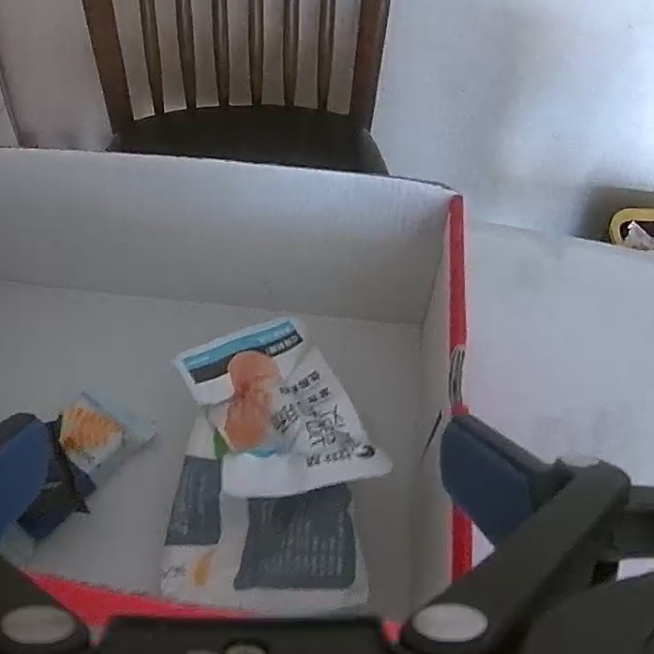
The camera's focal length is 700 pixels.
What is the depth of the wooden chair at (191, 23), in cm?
101.8
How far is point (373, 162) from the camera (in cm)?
101.3
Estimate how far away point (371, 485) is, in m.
0.34
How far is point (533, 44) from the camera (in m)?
1.00
